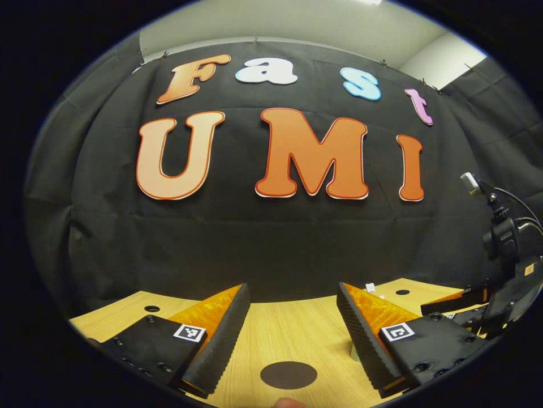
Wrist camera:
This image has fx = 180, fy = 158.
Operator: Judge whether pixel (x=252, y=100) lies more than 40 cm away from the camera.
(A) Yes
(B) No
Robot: A
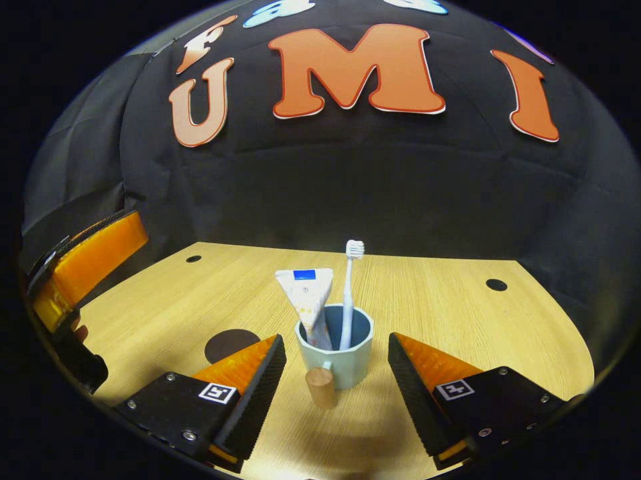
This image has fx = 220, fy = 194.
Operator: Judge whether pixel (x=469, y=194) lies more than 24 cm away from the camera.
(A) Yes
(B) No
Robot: A
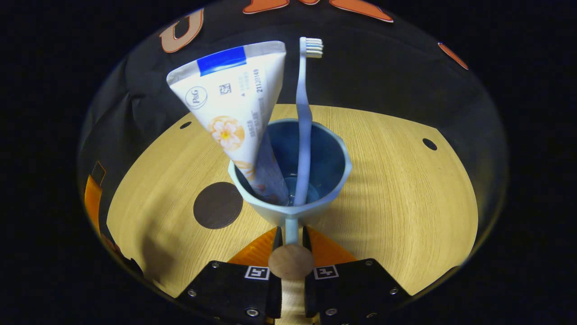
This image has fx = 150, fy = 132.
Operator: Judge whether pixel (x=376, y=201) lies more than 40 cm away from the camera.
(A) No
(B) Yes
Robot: A
